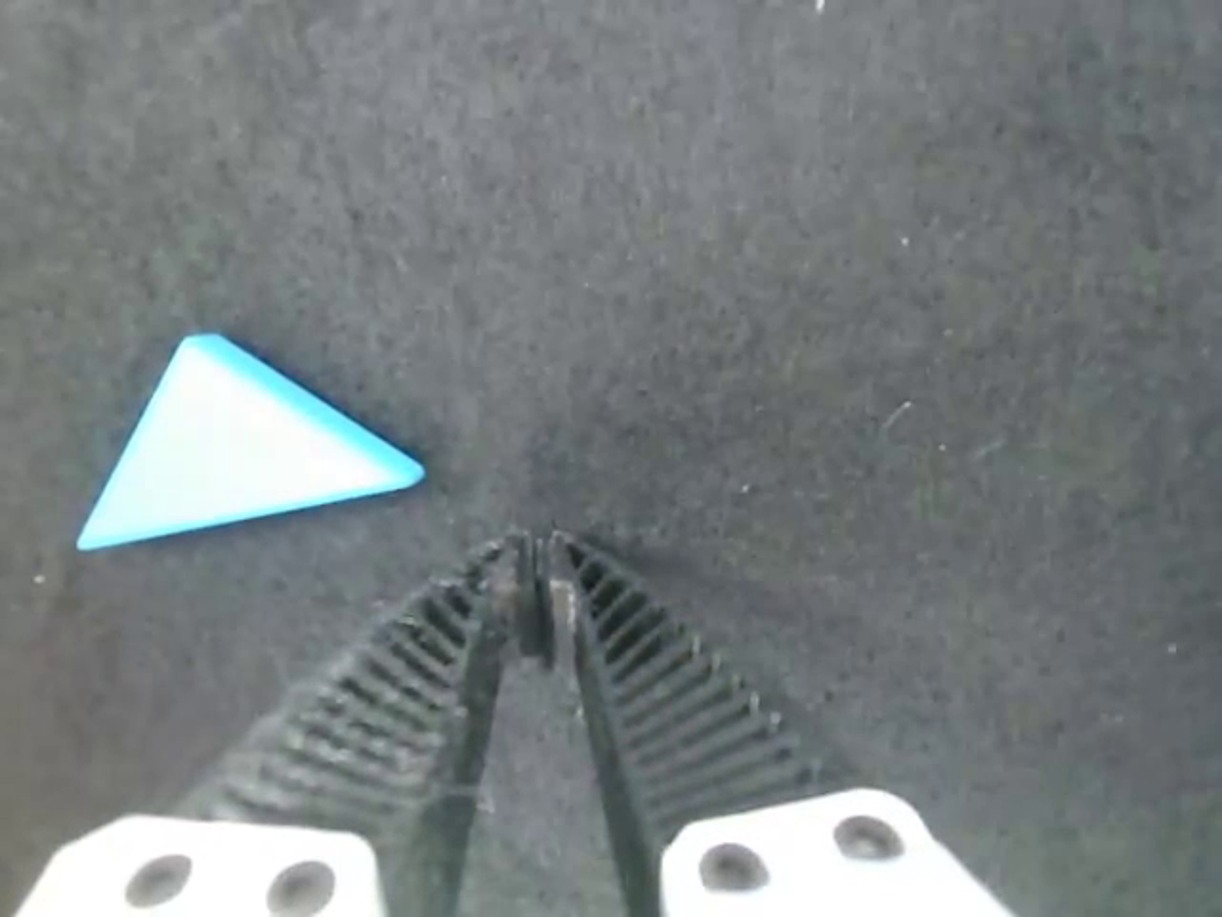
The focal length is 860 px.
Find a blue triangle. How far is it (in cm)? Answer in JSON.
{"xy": [241, 447], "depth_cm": 11.3}
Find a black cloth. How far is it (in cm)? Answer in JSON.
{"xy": [860, 230], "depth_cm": 11.2}
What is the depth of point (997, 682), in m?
0.12
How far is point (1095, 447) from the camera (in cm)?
11.6
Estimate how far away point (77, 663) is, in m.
0.13
